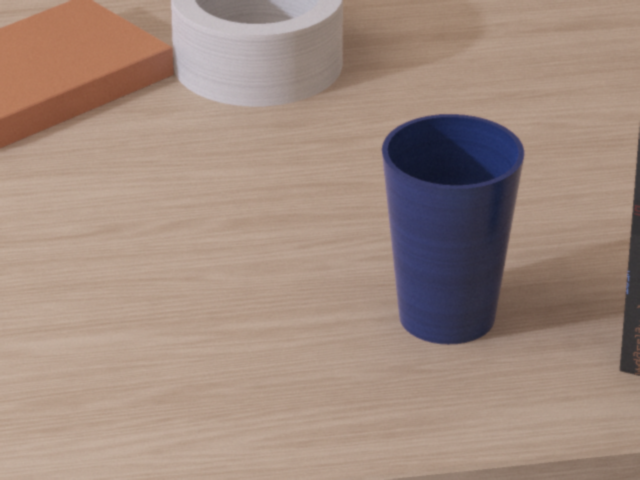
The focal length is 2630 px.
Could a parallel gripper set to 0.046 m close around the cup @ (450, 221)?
No.
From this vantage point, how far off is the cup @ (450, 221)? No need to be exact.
Approx. 1.3 m.
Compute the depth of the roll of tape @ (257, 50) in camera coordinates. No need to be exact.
Approx. 1.5 m.
